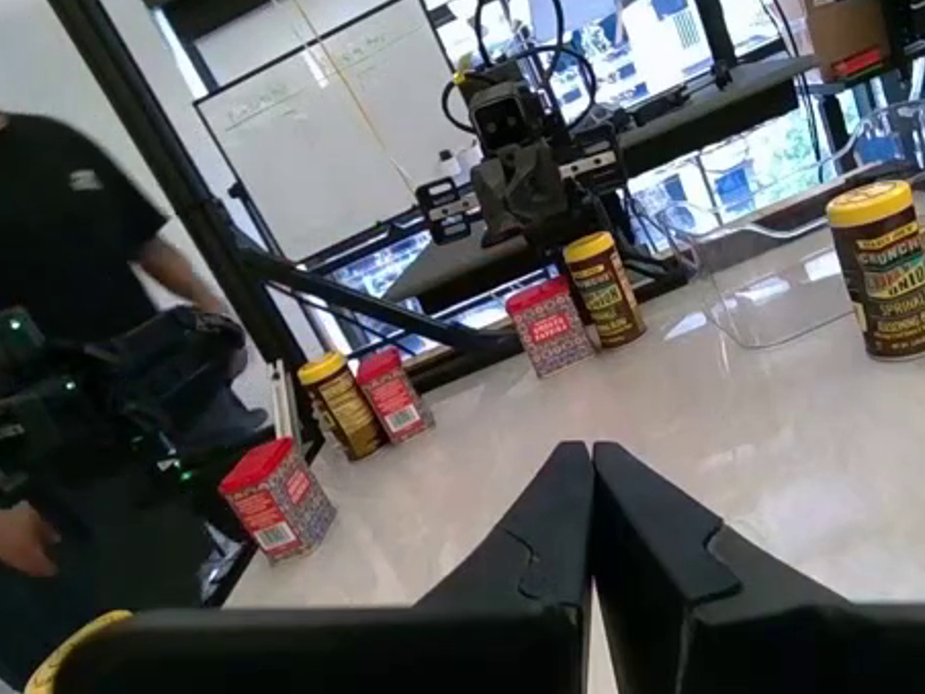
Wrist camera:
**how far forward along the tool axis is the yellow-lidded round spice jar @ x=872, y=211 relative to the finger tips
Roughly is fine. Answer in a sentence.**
The yellow-lidded round spice jar @ x=872, y=211 is 31 centimeters ahead.

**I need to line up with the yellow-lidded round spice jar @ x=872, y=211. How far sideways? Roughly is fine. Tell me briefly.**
19 centimeters to the right or so.

